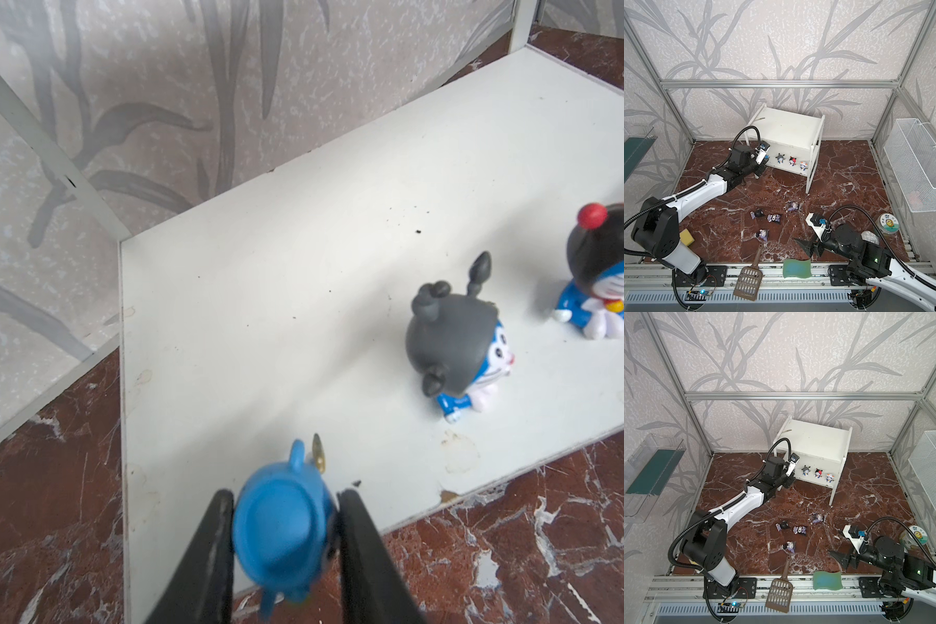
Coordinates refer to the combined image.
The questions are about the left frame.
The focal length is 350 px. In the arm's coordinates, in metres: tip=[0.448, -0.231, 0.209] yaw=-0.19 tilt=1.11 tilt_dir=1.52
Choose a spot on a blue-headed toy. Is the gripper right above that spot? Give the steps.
Blue-headed toy: pixel (281, 534)
Going straight down, the gripper lands at: (286, 513)
Error right in the picture: about 0.001 m
Error up in the picture: about -0.006 m
Picture right, in the arm's axes = (cos(yaw), sin(yaw)) = (cos(-0.19), sin(-0.19)) = (0.982, -0.189)
Picture up, in the arm's axes = (-sin(yaw), cos(yaw)) = (0.189, 0.982)
Move = error right * picture right + error up * picture up = 0.001 * (0.982, -0.189) + (-0.006) * (0.189, 0.982) = (0.000, -0.006) m
Target = tip + move = (0.448, -0.231) + (0.000, -0.006) = (0.448, -0.237) m
Distance to move = sqrt(0.000^2 + (-0.006)^2) = 0.006 m
Lined up (within 0.02 m)? 0.006 < 0.02, so yes
